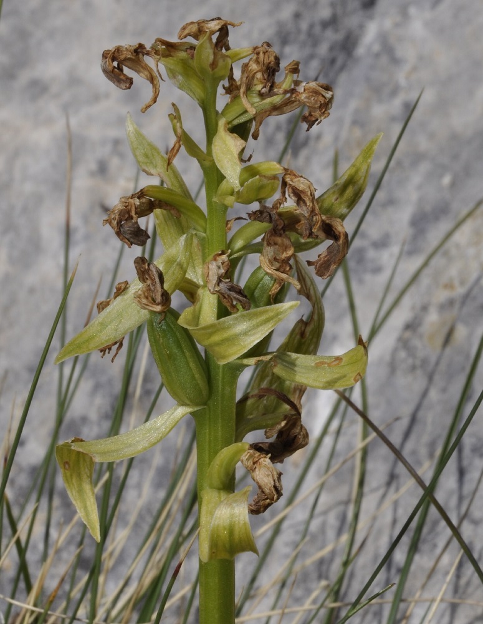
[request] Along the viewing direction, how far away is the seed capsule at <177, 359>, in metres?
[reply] about 0.175 metres
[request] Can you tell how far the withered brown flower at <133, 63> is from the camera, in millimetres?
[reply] about 180 millimetres
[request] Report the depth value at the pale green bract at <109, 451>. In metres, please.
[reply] about 0.177 metres
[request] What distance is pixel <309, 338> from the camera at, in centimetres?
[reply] about 18.9 centimetres
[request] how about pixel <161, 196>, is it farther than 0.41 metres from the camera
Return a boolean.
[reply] false
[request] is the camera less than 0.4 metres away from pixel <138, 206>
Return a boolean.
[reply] true
